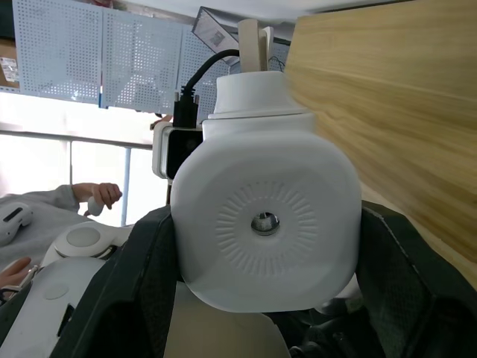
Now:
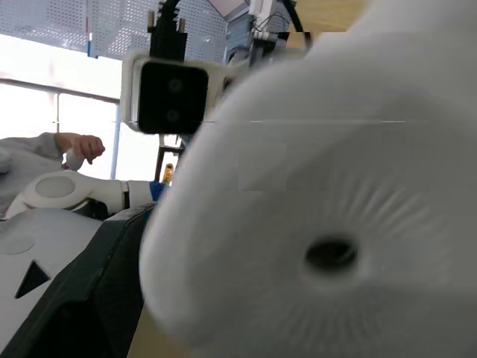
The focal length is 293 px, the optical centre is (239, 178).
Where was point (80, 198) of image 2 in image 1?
[105, 245]
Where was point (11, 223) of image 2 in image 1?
[47, 271]
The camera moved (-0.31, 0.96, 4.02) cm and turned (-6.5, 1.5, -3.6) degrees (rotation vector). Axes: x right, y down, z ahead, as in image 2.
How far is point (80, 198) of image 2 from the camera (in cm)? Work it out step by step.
Same point in image 1: (105, 245)
Lens distortion: small
With the camera's turn undone = (105, 245) rotated by (6.5, -1.5, 3.6) degrees = (95, 203)
Disparity in x = 95 - 80 = 15 px
Pixels from centre = 95 - 239 = -144 px
Depth = (focal length * move right - pixels from centre * move ahead) / disparity = (293 * (-0.31) - (-144) * 4.02) / 15 = (-90.83 - (-578.88)) / 15 = 488.05 / 15 = 32.5 cm
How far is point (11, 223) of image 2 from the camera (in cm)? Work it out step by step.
Same point in image 1: (47, 271)
Lens distortion: small
With the camera's turn undone = (47, 271) rotated by (6.5, -1.5, 3.6) degrees = (37, 225)
Disparity in x = 37 - 11 = 26 px
Pixels from centre = 37 - 239 = -202 px
Depth = (focal length * move right - pixels from centre * move ahead) / disparity = (293 * (-0.31) - (-202) * 4.02) / 26 = (-90.83 - (-812.04)) / 26 = 721.21 / 26 = 27.7 cm
